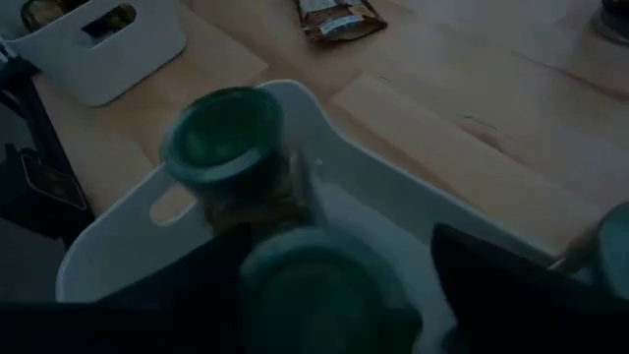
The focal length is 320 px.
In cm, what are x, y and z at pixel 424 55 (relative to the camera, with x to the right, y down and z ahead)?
(9.3, -10.7, 27.6)

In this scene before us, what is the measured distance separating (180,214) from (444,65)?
0.232m

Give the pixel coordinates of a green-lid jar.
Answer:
[324, 294]

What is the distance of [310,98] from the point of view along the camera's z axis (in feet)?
0.500

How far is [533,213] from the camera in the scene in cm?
18.8

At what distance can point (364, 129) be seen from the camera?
0.245 m

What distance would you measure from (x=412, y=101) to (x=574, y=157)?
11.2cm

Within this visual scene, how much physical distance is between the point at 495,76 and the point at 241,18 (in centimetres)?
27.5

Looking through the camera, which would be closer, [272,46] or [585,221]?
[585,221]

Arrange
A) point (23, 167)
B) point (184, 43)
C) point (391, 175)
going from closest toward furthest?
1. point (391, 175)
2. point (23, 167)
3. point (184, 43)

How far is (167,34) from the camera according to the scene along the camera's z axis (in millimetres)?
325

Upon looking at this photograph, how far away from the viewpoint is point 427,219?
0.154 meters

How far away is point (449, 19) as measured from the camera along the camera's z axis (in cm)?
29.4

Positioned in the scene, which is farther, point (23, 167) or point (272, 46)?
point (272, 46)

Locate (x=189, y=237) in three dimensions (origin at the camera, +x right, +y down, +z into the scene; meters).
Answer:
(-0.068, 0.031, 0.171)

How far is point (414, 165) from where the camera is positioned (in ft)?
0.724

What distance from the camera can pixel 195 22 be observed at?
14.97 inches

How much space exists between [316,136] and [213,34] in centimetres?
26.4
